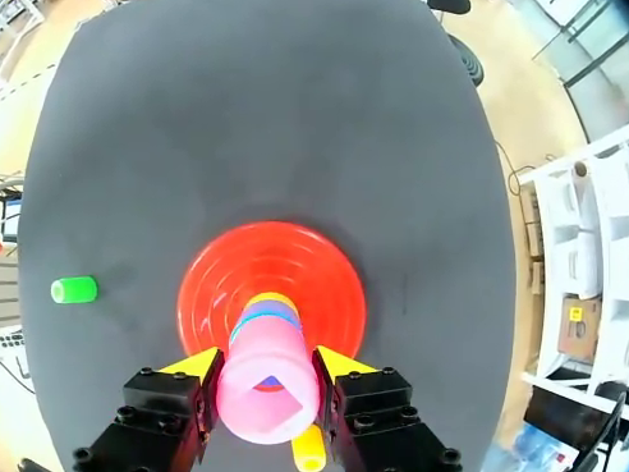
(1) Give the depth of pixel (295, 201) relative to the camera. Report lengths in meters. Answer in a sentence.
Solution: Along the camera's viewing axis, pixel (295, 201) is 0.255 meters out.
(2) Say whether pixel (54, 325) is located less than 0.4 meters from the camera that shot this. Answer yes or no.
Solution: yes
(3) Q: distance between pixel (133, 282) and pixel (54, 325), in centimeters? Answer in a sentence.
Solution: From pixel (133, 282) to pixel (54, 325) it is 14.8 centimeters.
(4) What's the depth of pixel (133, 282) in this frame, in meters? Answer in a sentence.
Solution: The distance between the lens and pixel (133, 282) is 0.224 meters.
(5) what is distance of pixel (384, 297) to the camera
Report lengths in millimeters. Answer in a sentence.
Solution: The camera is separated from pixel (384, 297) by 253 millimeters.
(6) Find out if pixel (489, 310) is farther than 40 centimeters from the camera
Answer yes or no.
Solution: no
